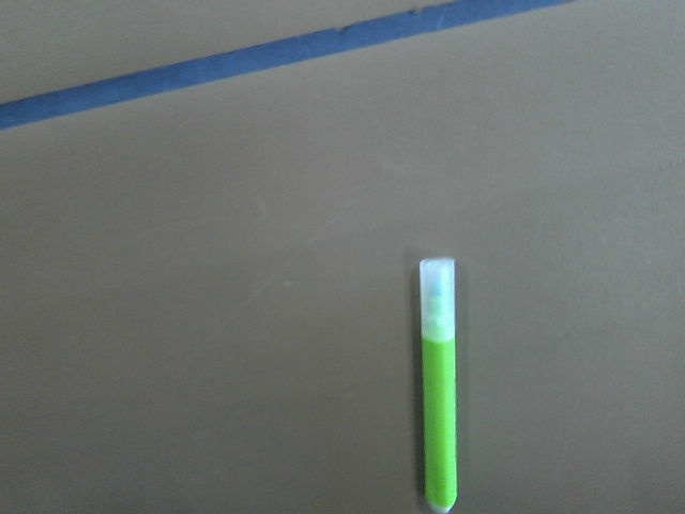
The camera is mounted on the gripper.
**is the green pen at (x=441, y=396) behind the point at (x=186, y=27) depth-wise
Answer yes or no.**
Yes

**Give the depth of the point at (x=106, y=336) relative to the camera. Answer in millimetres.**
231 mm

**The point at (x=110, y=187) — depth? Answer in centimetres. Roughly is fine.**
21 cm

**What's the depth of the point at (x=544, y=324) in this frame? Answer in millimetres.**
243 mm

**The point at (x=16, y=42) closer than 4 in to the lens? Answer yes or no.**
No

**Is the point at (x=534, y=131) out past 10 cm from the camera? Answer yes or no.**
Yes

